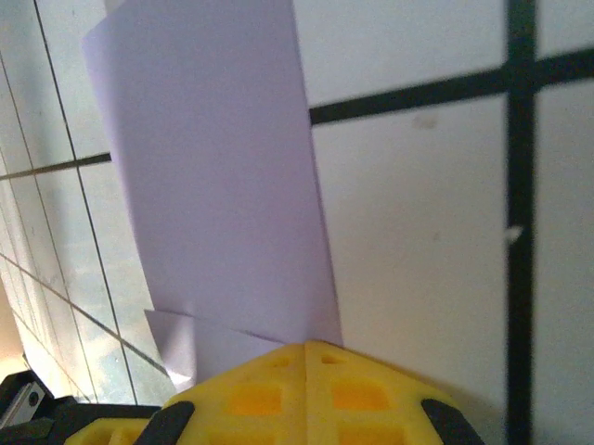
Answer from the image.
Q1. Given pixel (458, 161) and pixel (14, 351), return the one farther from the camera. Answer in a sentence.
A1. I think pixel (14, 351).

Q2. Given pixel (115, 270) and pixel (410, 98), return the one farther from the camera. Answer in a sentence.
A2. I think pixel (115, 270).

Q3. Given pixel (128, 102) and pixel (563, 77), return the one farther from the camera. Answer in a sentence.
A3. I think pixel (128, 102).

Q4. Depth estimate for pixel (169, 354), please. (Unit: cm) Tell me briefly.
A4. Somewhere near 16.2cm.

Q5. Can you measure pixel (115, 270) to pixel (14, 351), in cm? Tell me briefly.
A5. approx 63.9cm

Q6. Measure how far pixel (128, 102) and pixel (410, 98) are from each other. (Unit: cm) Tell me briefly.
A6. 10.8cm

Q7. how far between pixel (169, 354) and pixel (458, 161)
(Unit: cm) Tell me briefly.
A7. ~14.9cm

